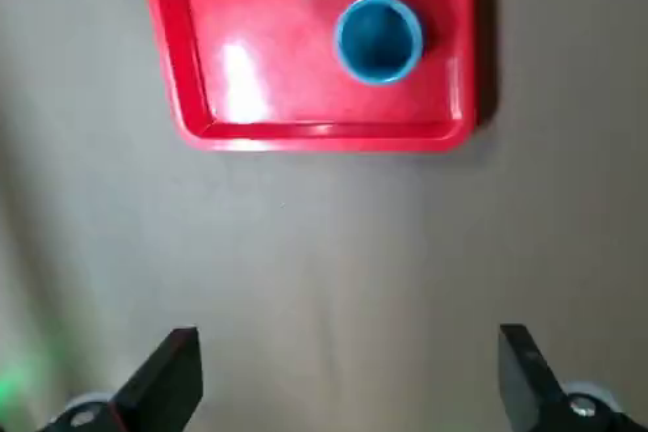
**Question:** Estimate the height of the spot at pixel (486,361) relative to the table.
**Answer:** 0.0 cm

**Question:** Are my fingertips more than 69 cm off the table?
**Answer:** no

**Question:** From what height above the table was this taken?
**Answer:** 49.8 cm

